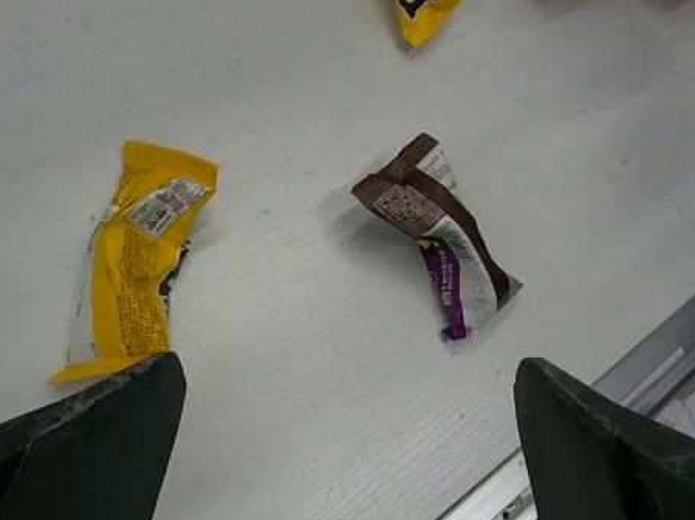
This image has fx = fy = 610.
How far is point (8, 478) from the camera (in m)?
0.08
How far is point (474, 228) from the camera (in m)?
0.34
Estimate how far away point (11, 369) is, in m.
0.30
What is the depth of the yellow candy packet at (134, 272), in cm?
30.5
